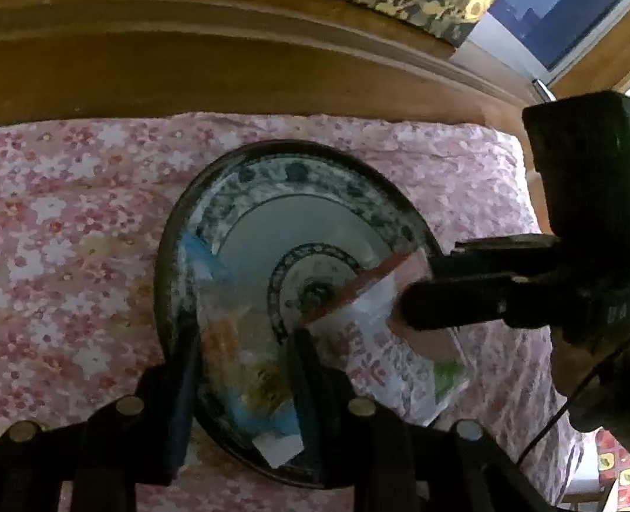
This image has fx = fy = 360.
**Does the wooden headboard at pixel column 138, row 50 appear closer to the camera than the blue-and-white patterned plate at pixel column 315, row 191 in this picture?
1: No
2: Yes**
2

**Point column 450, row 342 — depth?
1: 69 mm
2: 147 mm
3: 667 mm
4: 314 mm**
2

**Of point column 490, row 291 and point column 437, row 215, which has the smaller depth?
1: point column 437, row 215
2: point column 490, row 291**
2

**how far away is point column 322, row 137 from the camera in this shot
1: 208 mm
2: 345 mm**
1

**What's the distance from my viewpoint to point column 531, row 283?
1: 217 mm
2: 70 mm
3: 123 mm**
3

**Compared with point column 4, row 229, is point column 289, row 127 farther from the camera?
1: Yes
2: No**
1

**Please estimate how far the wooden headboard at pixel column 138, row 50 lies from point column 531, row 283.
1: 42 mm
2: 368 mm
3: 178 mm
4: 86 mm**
3

